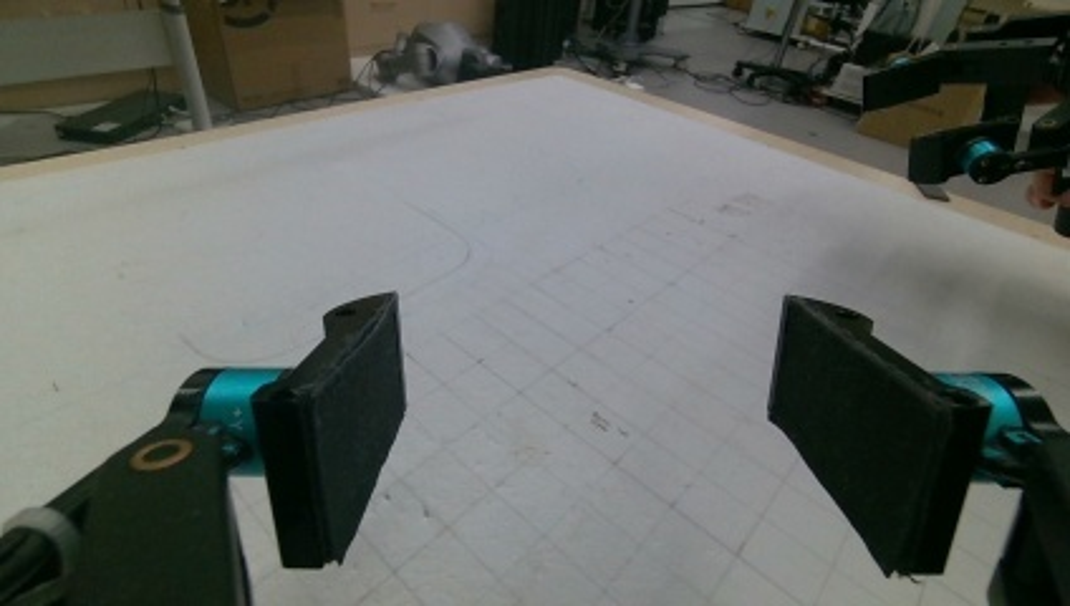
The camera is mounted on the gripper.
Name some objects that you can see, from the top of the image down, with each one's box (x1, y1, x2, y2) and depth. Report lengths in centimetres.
1. cardboard box: [187, 0, 351, 109]; 208.1 cm
2. black flat device: [56, 91, 184, 144]; 186.3 cm

